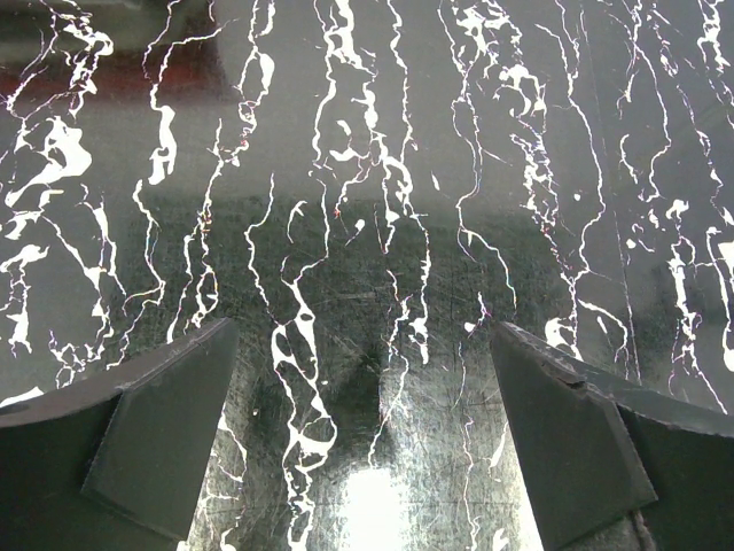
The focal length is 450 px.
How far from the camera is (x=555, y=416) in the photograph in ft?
0.34

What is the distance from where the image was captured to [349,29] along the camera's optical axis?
1.021ft

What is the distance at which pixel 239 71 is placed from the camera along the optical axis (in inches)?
11.27

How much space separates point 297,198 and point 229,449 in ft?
0.48

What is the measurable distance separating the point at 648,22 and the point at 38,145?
458 millimetres

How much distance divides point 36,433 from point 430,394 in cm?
21.3

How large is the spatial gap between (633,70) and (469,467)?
1.073 feet

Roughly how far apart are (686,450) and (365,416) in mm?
194

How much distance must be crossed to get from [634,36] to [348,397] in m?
0.37

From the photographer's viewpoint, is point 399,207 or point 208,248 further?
point 399,207

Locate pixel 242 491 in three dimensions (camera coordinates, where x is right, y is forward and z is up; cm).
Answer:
(-6.3, 22.3, -10.6)

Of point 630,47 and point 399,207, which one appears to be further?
point 630,47

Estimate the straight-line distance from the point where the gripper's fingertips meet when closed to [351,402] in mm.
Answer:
106

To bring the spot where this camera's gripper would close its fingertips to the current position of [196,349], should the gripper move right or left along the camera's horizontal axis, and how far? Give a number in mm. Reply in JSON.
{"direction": "left", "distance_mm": 43}

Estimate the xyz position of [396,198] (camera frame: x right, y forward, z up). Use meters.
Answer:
(0.017, 0.282, 0.051)

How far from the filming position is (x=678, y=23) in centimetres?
37.4

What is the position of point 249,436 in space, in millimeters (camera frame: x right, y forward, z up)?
(-62, 230, -81)

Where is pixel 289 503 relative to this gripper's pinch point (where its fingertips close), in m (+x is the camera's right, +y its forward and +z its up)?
(-0.038, 0.076, -0.094)

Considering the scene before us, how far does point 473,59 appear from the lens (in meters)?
0.32

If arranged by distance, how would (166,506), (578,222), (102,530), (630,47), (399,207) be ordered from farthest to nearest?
(630,47), (578,222), (399,207), (166,506), (102,530)

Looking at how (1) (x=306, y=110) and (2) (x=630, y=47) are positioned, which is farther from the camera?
(2) (x=630, y=47)

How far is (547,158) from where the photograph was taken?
31.2cm

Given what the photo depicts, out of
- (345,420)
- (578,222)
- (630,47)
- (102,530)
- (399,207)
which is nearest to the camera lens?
(102,530)

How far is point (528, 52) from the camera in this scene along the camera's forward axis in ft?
1.10

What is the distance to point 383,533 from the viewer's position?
23.0 cm

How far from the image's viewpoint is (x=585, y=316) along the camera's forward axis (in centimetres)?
28.4

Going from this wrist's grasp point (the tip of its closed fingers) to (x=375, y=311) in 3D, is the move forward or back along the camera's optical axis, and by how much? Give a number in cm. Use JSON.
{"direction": "forward", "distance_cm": 11.1}
